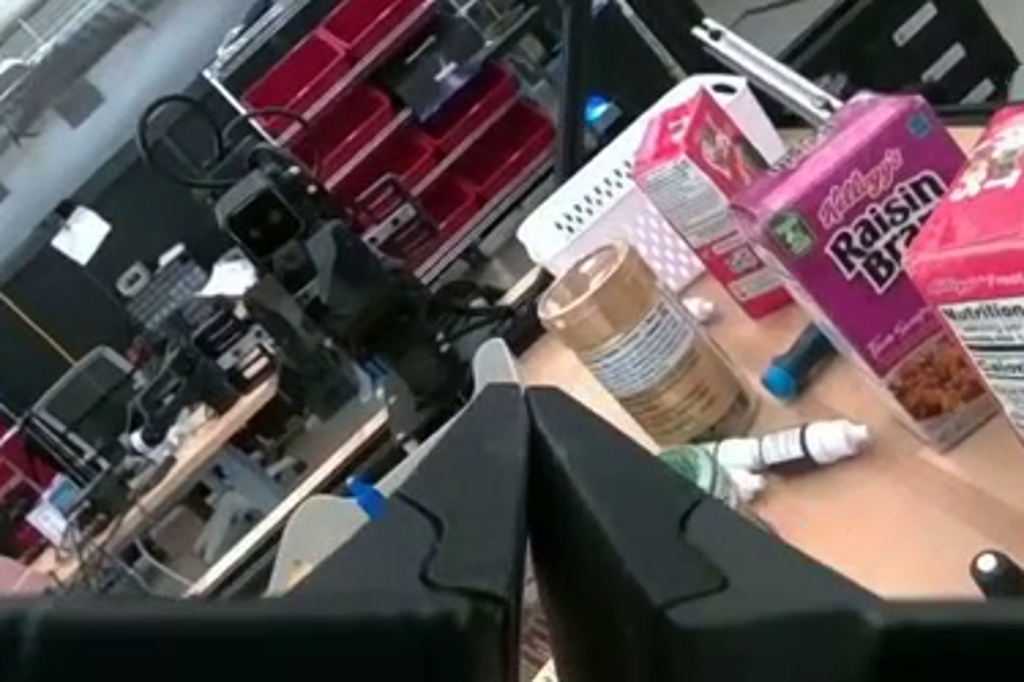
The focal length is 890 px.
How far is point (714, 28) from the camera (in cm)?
73.9
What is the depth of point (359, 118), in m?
4.194
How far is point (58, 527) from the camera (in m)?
2.249
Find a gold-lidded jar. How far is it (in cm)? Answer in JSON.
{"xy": [618, 320], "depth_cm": 42.3}
